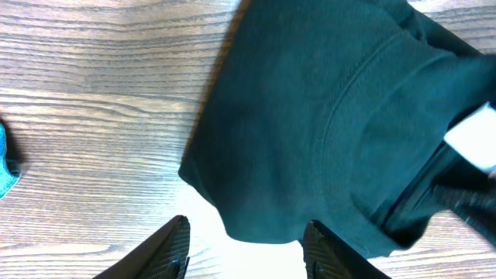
Quick one: lateral offset from the jaws to the blue cloth at <12, 174>? A rough figure will do. Write numbers in words.
left: nineteen centimetres

How far ahead of the fingertips is the blue cloth at <12, 174>, measured along the gripper's pointing direction? A rough figure will do. Write numbers in words.
ten centimetres

